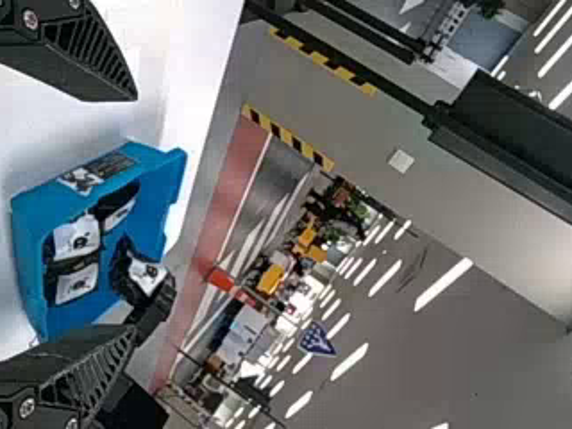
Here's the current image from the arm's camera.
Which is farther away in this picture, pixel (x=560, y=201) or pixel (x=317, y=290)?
Pixel (x=317, y=290).

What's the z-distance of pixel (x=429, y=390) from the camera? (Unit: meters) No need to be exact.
3.7 metres.

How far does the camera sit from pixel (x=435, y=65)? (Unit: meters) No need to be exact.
11.4 metres.

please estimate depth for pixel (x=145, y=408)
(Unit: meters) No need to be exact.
4.3 metres.

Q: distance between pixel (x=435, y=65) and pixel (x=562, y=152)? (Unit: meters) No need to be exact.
11.3 metres.

